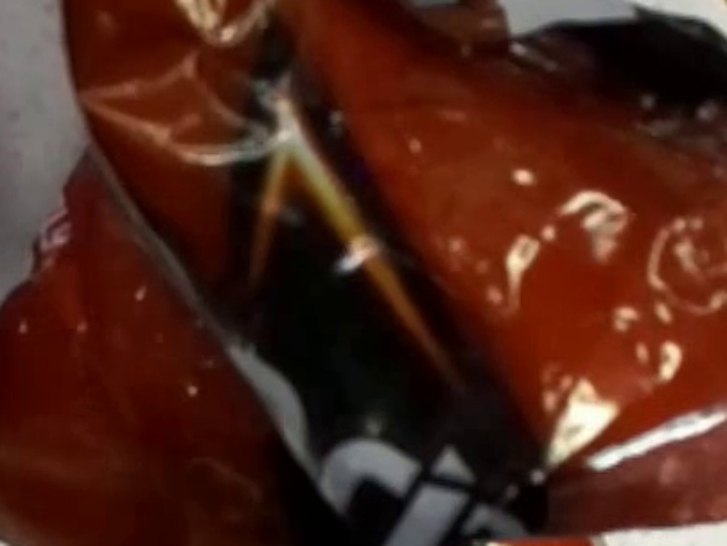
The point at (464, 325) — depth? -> About 133 millimetres.
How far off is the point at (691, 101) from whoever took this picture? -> It's roughly 148 millimetres from the lens.
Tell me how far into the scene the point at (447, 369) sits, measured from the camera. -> Looks like 133 millimetres.
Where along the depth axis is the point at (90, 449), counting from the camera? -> Around 147 millimetres.
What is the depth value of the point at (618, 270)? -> The camera is 137 millimetres from the point at (618, 270).
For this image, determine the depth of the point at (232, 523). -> 145 millimetres, roughly.
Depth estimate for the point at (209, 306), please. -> Roughly 134 millimetres from the viewpoint.
